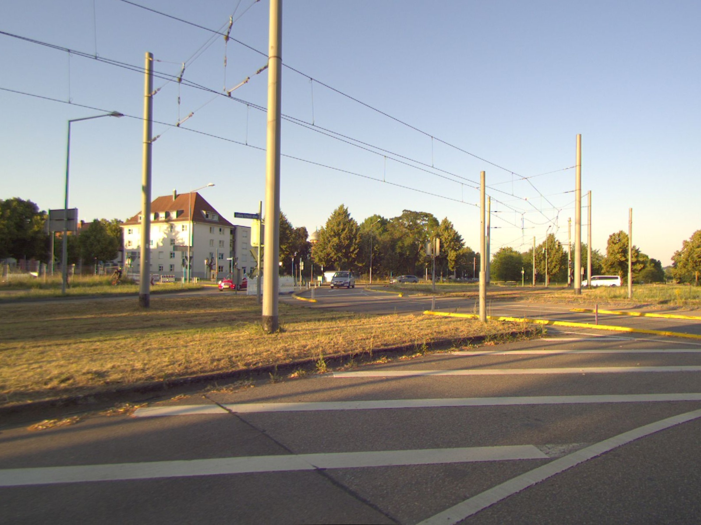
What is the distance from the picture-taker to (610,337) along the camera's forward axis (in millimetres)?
8649

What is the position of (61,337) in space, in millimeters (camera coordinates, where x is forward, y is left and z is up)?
(8307, 5576, -1380)

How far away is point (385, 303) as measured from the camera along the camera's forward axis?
16499 millimetres

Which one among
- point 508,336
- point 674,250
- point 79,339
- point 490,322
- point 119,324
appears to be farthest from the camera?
point 674,250

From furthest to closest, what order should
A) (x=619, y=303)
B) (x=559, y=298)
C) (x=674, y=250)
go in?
1. (x=674, y=250)
2. (x=559, y=298)
3. (x=619, y=303)

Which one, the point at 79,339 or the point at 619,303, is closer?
the point at 79,339

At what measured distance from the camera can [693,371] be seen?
6151mm

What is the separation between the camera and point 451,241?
250 feet

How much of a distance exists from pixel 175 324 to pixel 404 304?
341 inches

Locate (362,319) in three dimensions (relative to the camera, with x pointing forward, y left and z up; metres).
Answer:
(10.42, -0.29, -1.33)

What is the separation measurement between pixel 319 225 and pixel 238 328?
6053cm

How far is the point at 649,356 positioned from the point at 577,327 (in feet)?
9.79

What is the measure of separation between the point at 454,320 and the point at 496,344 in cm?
192

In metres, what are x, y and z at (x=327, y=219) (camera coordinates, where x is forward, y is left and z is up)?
(69.87, 3.70, 6.74)

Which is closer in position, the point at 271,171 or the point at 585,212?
the point at 271,171

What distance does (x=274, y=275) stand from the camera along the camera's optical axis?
8.99m

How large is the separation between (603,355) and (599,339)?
5.29ft

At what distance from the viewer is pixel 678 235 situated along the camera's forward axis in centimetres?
6995

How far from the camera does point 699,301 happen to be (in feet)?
54.9

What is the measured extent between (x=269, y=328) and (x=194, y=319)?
10.8 feet

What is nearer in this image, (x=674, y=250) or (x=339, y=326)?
(x=339, y=326)

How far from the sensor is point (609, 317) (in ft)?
39.1

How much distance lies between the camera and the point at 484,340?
26.4ft
